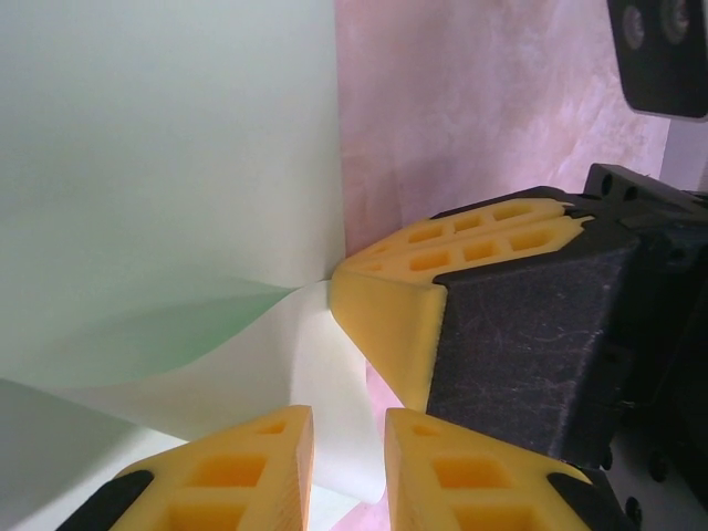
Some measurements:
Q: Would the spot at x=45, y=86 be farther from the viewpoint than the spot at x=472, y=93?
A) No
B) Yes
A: A)
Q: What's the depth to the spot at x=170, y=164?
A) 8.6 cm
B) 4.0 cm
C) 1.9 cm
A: A)
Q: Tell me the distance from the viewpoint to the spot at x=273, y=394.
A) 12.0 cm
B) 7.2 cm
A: A)
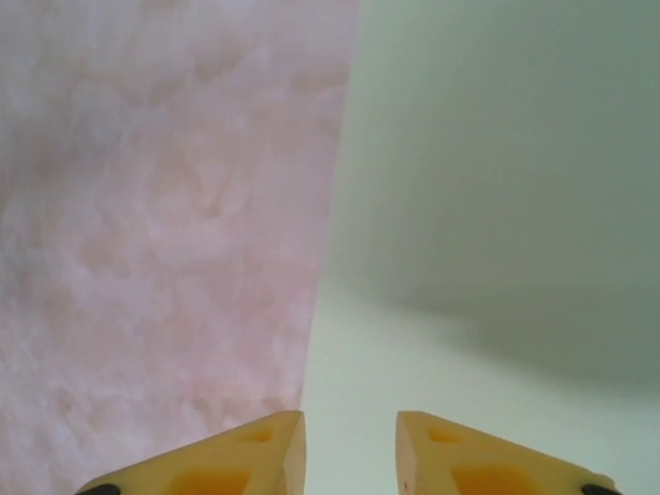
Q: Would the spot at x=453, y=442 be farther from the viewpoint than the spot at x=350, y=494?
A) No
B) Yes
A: A)
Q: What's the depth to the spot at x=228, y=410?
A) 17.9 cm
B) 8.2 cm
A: A)
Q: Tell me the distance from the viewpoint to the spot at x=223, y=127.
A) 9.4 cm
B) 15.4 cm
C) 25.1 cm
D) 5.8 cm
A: B)
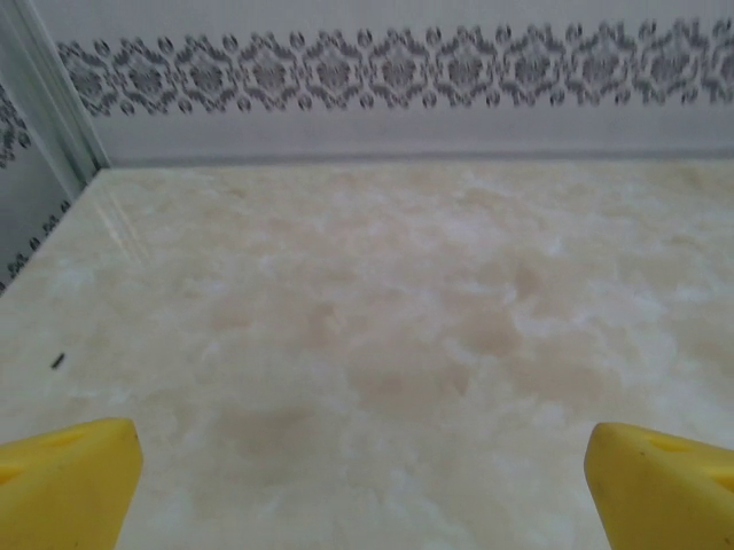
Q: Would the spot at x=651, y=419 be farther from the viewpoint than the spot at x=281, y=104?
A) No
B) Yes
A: A)
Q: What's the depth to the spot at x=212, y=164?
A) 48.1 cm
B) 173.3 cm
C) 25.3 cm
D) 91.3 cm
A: A)
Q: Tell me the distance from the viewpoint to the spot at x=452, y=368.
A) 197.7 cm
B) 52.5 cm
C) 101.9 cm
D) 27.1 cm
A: D)
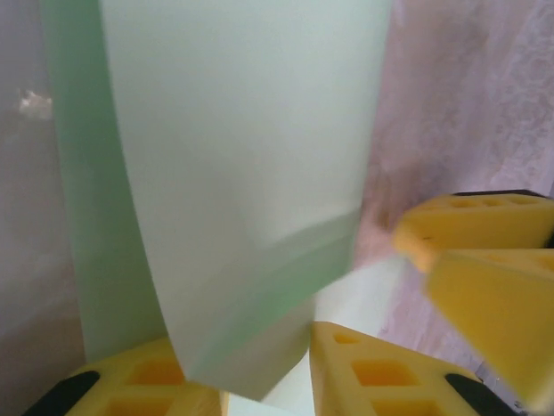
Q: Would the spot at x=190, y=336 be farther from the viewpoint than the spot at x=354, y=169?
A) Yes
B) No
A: B)
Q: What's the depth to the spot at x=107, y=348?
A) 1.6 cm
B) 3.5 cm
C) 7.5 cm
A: C)
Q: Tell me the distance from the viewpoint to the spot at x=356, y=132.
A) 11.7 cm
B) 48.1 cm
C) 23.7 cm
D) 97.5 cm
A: A)
